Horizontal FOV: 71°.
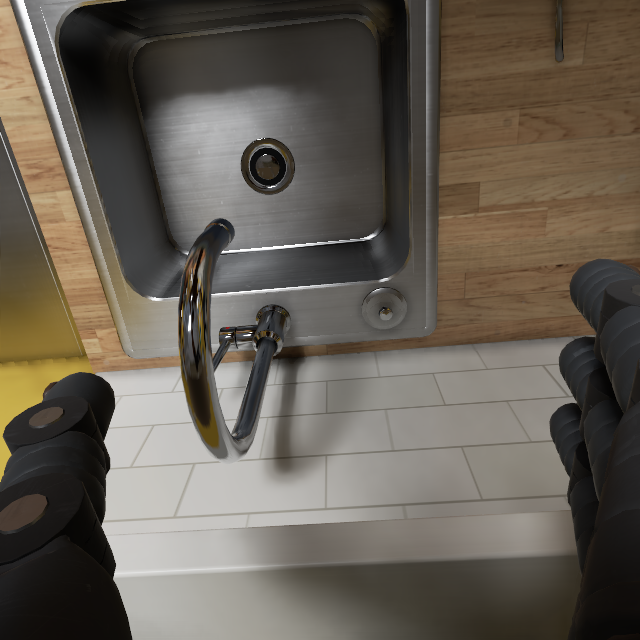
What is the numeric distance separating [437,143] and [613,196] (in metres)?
0.252

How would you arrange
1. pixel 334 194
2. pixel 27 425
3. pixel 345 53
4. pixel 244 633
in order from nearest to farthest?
pixel 27 425, pixel 244 633, pixel 345 53, pixel 334 194

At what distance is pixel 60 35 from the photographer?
54.1 centimetres

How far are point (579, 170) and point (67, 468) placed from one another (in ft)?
2.209

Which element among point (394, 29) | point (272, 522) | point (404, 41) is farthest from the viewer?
point (394, 29)

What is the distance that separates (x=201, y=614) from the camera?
0.609 feet

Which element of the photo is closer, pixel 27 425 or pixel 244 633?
pixel 27 425

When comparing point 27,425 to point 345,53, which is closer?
point 27,425

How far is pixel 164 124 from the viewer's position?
0.734 meters

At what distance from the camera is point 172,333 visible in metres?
0.703

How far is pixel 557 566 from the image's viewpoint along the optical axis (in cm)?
16.9

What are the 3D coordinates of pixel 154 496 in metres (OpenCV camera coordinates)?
(-0.176, 0.188, 0.480)

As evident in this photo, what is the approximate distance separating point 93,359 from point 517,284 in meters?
0.669

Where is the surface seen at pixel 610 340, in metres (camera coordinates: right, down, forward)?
(0.058, 0.004, 0.090)

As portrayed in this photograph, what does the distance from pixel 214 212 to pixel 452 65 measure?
1.451 feet

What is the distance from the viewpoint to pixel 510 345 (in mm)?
689

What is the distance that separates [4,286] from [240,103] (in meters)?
0.488

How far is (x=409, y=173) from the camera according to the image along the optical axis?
598mm

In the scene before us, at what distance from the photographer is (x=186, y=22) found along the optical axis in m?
0.631

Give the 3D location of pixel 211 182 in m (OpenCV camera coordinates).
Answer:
(-0.186, -0.235, 0.772)

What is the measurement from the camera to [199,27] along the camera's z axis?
66.2cm

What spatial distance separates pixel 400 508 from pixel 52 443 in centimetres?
39.1

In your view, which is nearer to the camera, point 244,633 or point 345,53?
point 244,633
